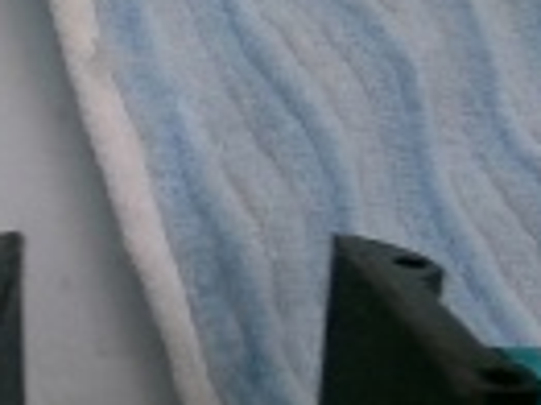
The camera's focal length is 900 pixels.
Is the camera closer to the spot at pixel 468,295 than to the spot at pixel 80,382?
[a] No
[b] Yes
a
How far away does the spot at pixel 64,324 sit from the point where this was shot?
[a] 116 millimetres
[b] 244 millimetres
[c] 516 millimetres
a
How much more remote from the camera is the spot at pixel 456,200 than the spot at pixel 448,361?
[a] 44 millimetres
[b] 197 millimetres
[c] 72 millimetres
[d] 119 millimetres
c
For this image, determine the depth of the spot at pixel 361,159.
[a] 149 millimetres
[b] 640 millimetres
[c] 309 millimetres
a
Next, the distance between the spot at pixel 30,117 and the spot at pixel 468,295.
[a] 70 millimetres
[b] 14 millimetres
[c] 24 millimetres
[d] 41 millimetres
a
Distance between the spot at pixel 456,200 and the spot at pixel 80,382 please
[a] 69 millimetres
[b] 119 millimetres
a
